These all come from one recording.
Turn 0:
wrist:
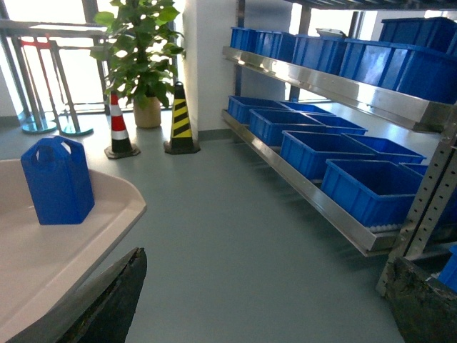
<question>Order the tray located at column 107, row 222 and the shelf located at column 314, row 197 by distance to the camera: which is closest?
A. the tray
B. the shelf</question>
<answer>A.</answer>
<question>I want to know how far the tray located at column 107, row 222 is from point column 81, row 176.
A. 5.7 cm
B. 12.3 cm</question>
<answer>A.</answer>
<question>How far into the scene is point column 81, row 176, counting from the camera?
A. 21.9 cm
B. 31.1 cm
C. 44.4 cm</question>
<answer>B.</answer>
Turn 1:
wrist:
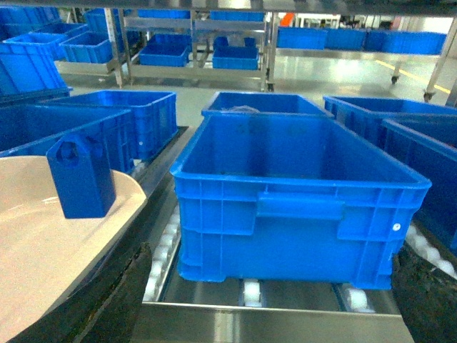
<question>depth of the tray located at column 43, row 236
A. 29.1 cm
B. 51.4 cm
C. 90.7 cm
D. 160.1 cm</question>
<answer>A.</answer>
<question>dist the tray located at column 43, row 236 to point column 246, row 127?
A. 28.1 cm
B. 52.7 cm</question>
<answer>B.</answer>
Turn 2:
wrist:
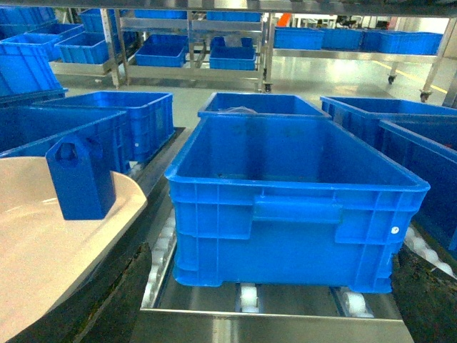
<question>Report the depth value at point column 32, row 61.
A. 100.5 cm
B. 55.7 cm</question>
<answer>A.</answer>
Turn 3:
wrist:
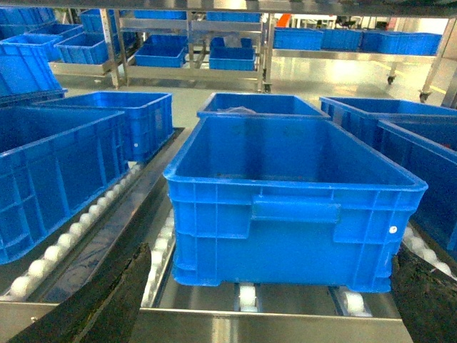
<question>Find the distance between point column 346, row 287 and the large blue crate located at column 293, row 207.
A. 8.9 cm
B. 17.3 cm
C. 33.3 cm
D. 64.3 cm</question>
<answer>B.</answer>
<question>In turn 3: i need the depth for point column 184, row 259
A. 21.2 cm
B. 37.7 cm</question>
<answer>B.</answer>
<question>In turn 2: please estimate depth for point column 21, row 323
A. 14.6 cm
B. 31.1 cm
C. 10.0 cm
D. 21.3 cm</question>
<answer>D.</answer>
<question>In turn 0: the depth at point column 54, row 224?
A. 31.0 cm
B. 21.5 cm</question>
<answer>A.</answer>
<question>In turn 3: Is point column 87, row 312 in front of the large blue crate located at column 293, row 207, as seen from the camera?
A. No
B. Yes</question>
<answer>B.</answer>
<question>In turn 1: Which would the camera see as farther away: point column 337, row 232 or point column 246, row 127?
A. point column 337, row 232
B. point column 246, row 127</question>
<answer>B.</answer>
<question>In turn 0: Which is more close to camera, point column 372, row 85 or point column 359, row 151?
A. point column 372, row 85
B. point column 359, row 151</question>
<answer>A.</answer>
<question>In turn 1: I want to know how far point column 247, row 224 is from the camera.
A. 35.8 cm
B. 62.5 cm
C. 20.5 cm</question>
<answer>A.</answer>
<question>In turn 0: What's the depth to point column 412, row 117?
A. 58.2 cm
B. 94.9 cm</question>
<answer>B.</answer>
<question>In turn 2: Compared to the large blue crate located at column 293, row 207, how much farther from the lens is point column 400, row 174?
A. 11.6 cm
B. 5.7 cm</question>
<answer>B.</answer>
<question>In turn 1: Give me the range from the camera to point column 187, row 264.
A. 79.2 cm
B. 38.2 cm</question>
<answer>B.</answer>
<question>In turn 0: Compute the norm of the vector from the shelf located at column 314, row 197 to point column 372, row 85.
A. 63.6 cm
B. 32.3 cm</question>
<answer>A.</answer>
